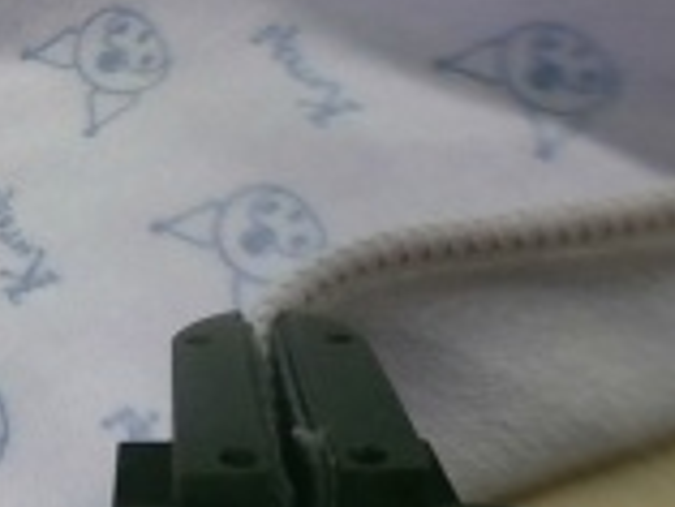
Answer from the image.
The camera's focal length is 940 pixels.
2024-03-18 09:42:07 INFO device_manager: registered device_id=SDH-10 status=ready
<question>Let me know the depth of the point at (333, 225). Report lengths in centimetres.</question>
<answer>Roughly 15.8 cm</answer>
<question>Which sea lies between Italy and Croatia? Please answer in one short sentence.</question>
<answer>The Adriatic Sea lies between Italy and Croatia.</answer>
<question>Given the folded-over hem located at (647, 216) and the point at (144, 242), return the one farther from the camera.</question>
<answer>The point at (144, 242)</answer>
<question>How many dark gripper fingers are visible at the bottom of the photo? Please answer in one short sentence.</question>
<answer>Two gripper fingers are visible.</answer>
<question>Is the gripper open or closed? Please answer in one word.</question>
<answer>Closed</answer>
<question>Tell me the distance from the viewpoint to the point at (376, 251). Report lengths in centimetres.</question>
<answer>Roughly 13.1 cm</answer>
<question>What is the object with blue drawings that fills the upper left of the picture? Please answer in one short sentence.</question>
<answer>It is a white piece of cloth.</answer>
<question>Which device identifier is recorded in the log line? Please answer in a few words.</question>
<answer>The identifier is SDH-10.</answer>
